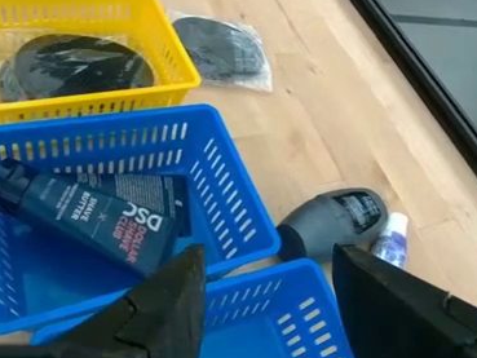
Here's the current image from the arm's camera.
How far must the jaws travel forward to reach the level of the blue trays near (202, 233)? 16.4 cm.
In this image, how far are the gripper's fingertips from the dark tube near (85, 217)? 14.2 cm.
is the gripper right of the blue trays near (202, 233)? Yes.
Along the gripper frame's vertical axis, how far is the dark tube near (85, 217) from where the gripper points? 3.6 cm down.
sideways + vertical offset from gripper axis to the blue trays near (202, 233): 2.9 cm left, 7.4 cm down.
